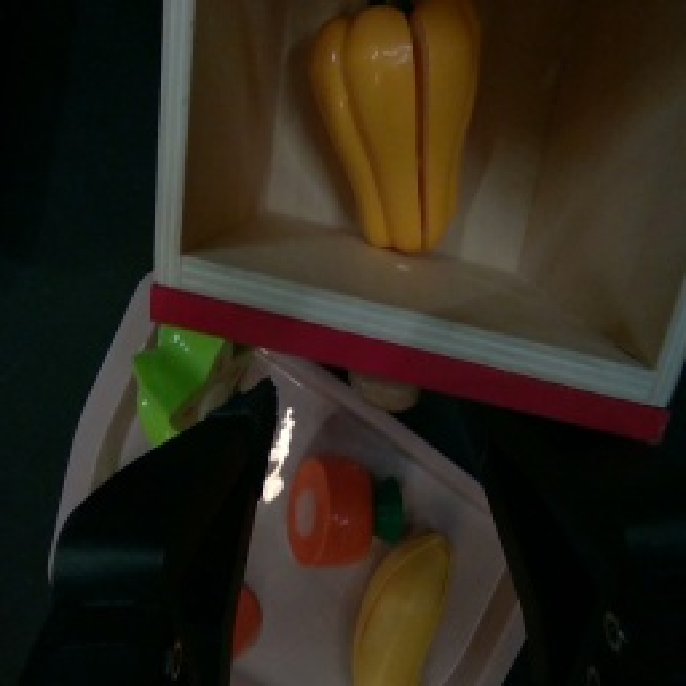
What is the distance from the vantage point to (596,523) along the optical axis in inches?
3.01

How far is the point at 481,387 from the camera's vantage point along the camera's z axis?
0.09 metres

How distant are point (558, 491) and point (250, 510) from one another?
79 mm

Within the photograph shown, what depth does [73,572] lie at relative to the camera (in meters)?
0.07

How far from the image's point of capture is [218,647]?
9.8 cm

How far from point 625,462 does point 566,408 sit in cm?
1.3

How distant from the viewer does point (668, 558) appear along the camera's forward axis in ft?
0.23

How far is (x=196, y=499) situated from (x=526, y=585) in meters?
0.08

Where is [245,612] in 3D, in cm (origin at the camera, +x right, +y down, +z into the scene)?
(-5.5, 11.2, 23.1)

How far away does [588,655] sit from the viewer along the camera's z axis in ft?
0.27

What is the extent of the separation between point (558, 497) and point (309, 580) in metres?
0.18

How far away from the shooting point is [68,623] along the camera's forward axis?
68mm

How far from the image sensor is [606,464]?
8.2cm

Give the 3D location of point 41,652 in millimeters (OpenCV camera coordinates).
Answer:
(-48, 37, 66)

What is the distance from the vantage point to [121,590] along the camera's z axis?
0.07 m

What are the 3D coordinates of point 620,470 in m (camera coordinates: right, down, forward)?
(0.053, 0.019, 0.080)
